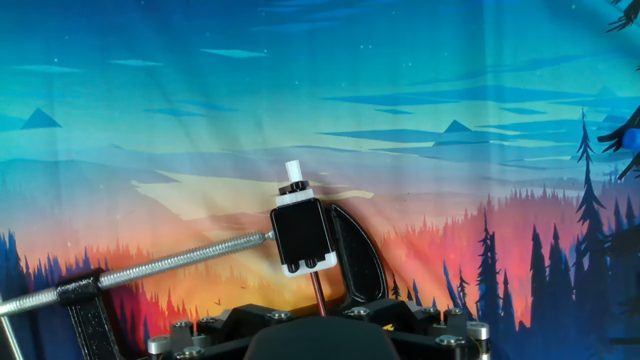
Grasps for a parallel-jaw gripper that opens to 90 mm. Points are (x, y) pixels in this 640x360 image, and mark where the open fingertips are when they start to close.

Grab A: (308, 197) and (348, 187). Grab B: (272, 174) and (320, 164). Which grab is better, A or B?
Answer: B

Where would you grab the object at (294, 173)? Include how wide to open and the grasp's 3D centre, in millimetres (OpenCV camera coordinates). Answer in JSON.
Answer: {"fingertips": [[277, 180], [318, 171]], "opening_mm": 35, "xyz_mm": [-22, -9, 380]}

